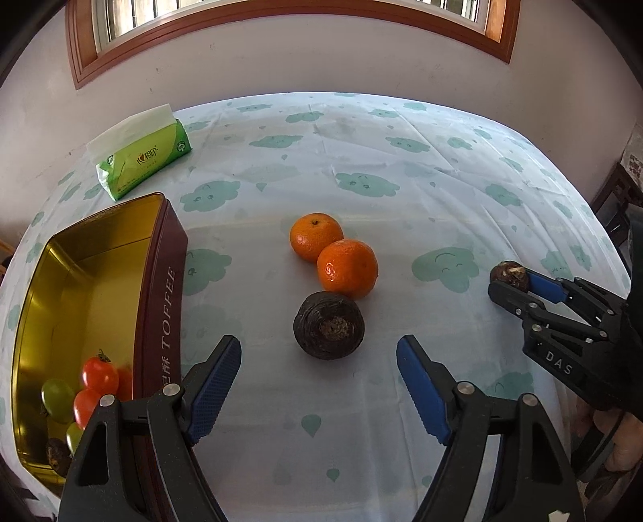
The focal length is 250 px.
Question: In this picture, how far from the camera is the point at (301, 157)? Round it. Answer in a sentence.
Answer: In this image, the depth of the point at (301, 157) is roughly 11 inches.

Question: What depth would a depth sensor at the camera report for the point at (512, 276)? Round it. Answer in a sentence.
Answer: In this image, the depth of the point at (512, 276) is roughly 6 inches.

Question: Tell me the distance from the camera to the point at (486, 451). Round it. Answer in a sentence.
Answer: The point at (486, 451) lies at roughly 4 inches from the camera.

